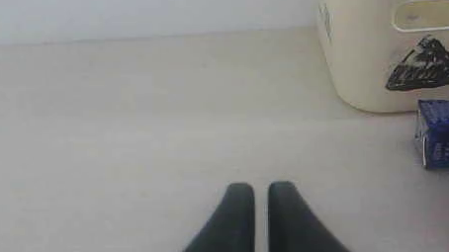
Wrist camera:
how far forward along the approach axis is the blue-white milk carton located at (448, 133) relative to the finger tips 24.9 centimetres
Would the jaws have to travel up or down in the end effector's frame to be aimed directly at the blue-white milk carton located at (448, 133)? down
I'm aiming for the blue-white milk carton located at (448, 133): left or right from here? right
